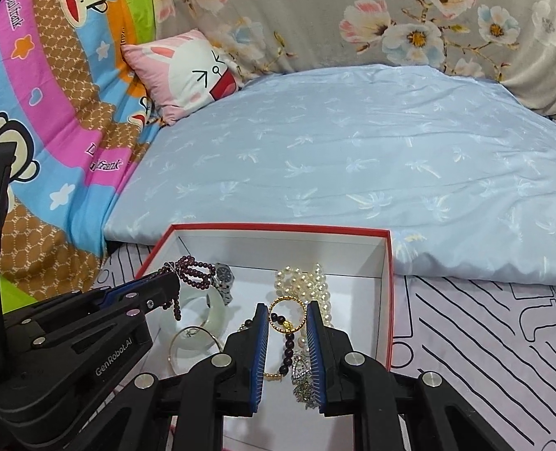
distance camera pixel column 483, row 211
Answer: 22.5 centimeters
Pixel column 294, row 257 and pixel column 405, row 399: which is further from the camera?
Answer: pixel column 294, row 257
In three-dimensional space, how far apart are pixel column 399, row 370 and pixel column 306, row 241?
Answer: 14.1 centimeters
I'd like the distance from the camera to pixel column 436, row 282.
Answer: 21.2 centimeters
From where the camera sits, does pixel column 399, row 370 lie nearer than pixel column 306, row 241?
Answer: yep
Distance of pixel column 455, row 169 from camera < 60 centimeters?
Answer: yep
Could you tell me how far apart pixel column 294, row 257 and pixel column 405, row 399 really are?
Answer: 19.4 centimeters
